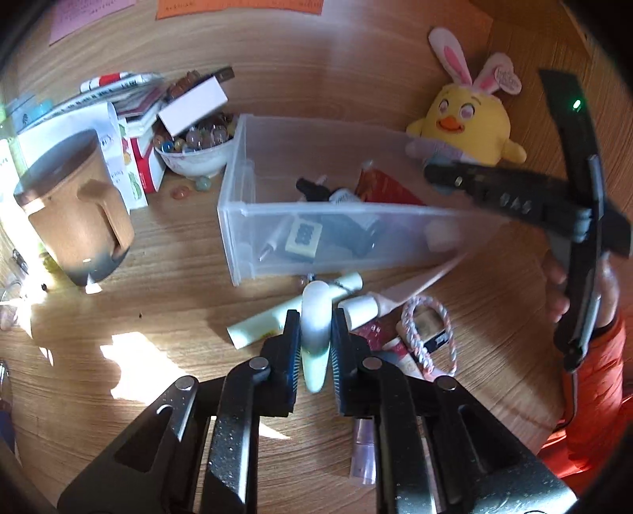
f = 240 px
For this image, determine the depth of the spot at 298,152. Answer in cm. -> 27.1 centimeters
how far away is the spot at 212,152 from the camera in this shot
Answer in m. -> 0.219 meters
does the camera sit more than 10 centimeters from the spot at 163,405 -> no
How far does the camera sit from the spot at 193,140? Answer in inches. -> 8.2 inches
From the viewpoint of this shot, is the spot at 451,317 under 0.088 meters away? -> no
